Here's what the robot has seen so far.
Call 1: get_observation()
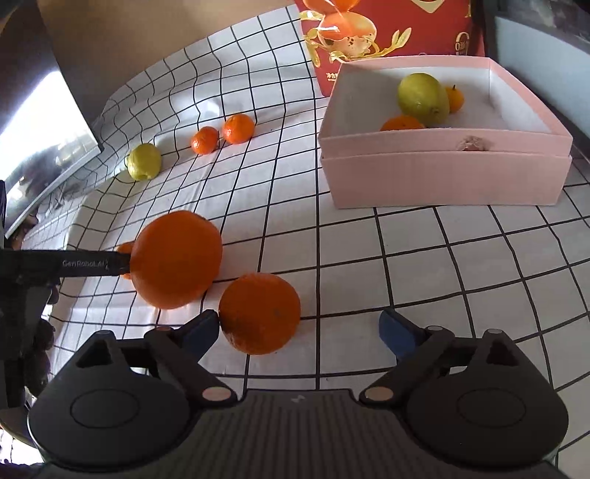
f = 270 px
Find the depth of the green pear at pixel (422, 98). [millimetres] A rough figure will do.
Roughly 221mm.
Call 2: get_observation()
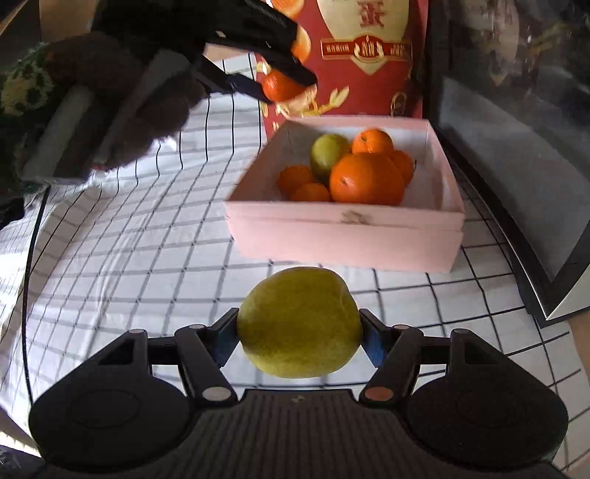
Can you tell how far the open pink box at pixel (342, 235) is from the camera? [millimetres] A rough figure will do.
Roughly 222mm.
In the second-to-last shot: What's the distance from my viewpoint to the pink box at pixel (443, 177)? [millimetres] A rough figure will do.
Roughly 170mm.
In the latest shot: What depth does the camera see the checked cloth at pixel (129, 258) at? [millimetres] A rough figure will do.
Roughly 293mm.
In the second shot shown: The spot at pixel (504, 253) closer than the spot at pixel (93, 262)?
Yes.
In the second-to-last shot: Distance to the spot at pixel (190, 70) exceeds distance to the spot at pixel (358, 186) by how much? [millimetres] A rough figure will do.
Roughly 191mm.
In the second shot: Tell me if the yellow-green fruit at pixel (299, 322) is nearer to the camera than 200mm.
Yes.
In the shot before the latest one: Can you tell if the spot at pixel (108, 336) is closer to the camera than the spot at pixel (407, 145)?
Yes.
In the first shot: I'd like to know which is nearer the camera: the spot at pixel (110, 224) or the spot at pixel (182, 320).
The spot at pixel (182, 320).
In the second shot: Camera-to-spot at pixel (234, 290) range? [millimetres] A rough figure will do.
Roughly 240mm.
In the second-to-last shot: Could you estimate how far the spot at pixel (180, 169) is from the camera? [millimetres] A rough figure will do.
Roughly 382mm.
